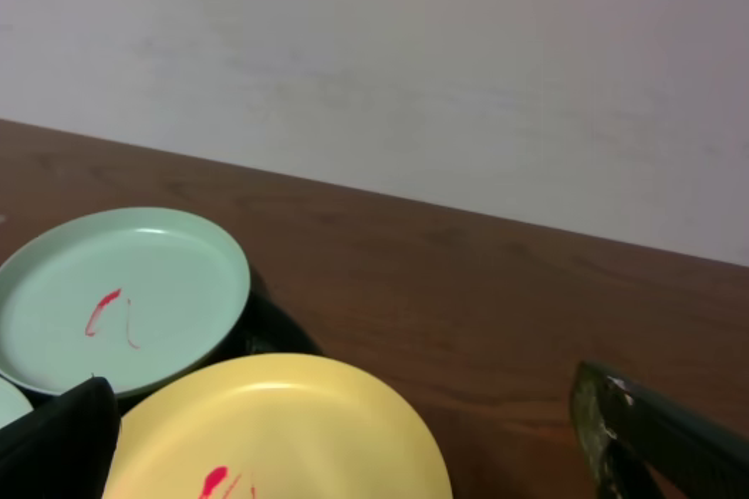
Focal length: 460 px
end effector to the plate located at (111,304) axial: 8.6 inches
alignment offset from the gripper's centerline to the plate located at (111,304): Left: 6.4 inches, down: 4.5 inches
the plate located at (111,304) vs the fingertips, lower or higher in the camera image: Higher
